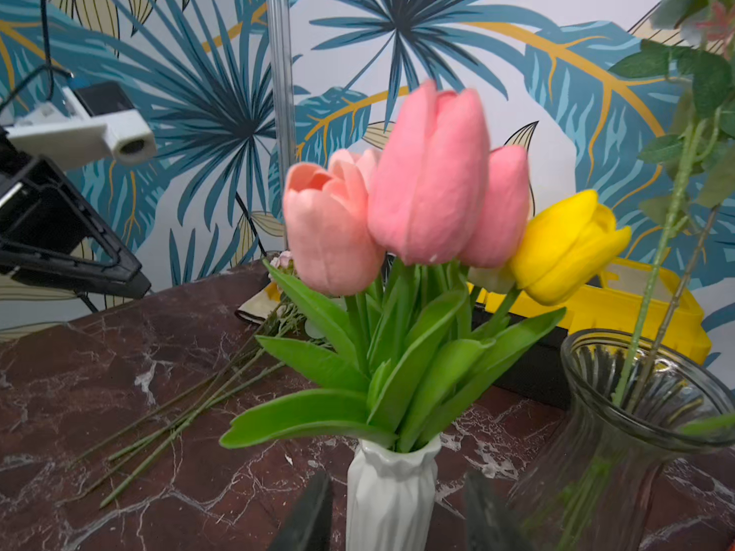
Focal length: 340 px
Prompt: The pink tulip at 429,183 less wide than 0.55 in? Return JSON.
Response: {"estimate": false}

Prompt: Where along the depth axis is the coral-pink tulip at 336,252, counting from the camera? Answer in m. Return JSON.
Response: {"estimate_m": 0.107}

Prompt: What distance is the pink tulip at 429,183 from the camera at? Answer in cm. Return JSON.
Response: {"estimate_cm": 8.6}

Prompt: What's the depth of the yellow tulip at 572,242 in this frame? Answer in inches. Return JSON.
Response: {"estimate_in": 5.1}

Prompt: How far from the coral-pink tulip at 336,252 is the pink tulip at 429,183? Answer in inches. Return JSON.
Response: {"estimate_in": 1.5}

